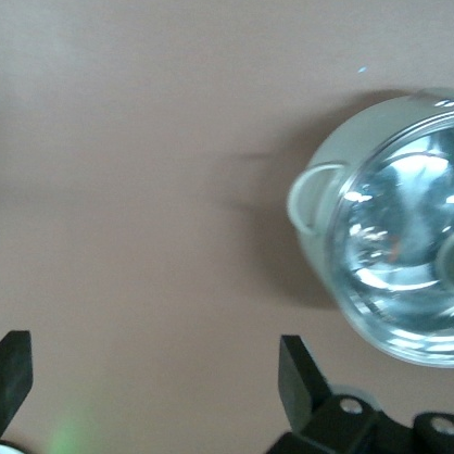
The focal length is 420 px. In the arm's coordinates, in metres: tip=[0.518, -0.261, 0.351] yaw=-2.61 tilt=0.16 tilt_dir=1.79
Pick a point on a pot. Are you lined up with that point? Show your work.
Pot: pixel (441, 221)
Going straight down, the gripper lands at: (188, 179)
Gap right in the image: about 0.254 m
Gap up in the image: about -0.026 m
Image right, in the arm's axes = (cos(yaw), sin(yaw)) = (cos(-2.61), sin(-2.61)) = (-0.862, -0.507)
Image up, in the arm's axes = (-sin(yaw), cos(yaw)) = (0.507, -0.862)
Move = gap right * image right + gap up * image up = 0.254 * (-0.862, -0.507) + (-0.026) * (0.507, -0.862) = (-0.232, -0.106) m
Goal = tip + move = (0.518, -0.261) + (-0.232, -0.106) = (0.286, -0.367) m
Length of the move = sqrt((-0.232)^2 + (-0.106)^2) = 0.255 m
Lined up (within 0.02 m)? 0.255 >= 0.02, so no
